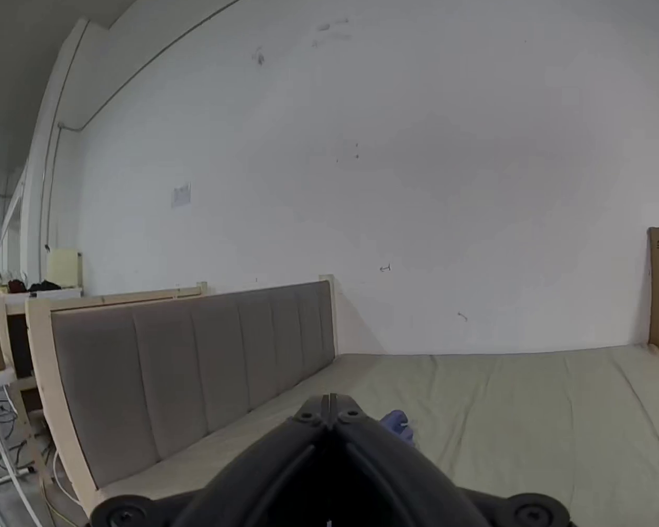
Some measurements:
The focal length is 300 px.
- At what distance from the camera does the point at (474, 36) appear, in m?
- The depth is 1.10 metres.
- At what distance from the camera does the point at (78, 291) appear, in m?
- The depth is 2.67 metres.
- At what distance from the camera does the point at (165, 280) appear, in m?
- The depth is 1.99 metres.
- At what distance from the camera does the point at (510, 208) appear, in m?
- The depth is 1.09 metres.
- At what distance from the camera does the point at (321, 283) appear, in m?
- The depth is 1.28 metres.
